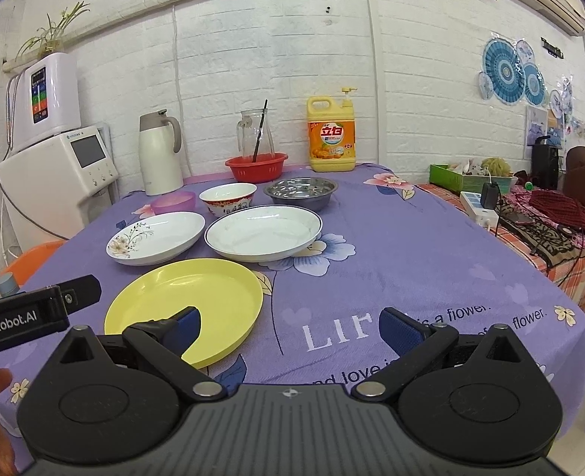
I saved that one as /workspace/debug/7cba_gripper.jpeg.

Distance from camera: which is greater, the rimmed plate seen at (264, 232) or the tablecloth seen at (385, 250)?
The rimmed plate is more distant.
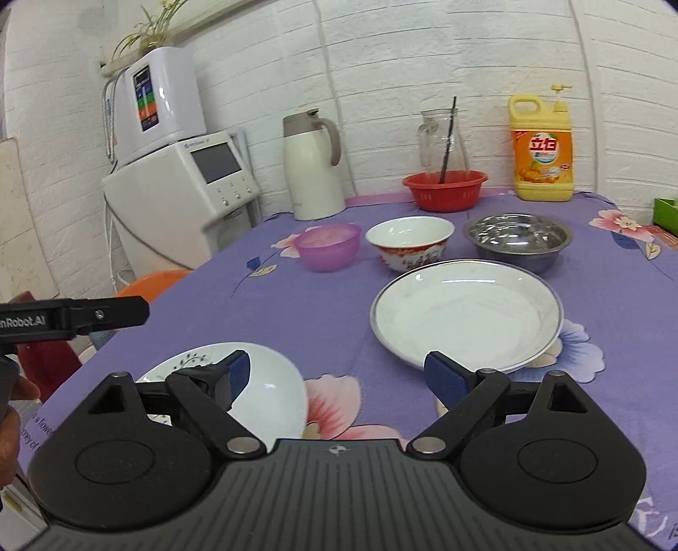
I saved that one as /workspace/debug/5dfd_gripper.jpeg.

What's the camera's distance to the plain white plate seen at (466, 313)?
Roughly 28.8 cm from the viewpoint.
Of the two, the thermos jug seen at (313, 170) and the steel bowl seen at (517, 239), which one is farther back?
The thermos jug, I'd say.
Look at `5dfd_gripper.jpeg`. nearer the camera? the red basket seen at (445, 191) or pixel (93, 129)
The closer one is the red basket seen at (445, 191).
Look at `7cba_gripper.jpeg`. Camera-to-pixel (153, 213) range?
Its depth is about 60.4 cm.
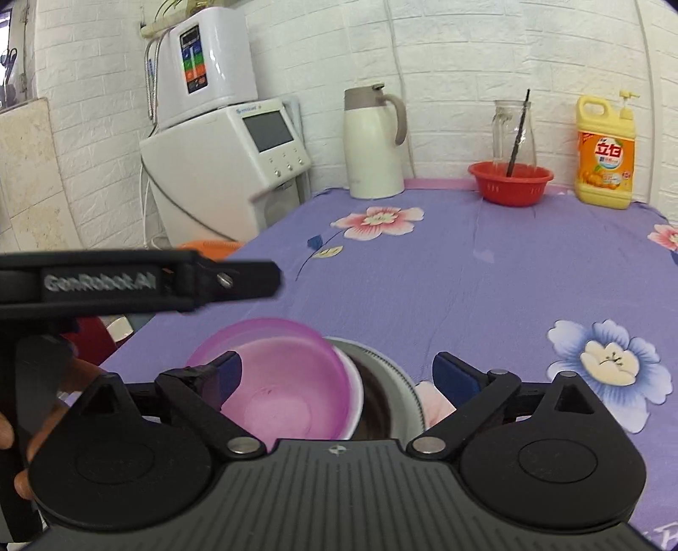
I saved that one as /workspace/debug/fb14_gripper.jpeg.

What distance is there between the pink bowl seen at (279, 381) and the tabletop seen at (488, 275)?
Straight line: 27.2 cm.
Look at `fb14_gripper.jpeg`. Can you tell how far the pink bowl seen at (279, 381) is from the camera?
20.3 cm.
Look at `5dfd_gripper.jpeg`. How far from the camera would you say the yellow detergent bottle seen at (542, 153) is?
Close to 52.8 cm.
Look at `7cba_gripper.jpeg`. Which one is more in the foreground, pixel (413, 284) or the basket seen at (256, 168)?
The closer one is pixel (413, 284).
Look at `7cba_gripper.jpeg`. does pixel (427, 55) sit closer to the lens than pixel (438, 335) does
no
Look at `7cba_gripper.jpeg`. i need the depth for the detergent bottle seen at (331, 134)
The detergent bottle seen at (331, 134) sits about 78.9 cm away.
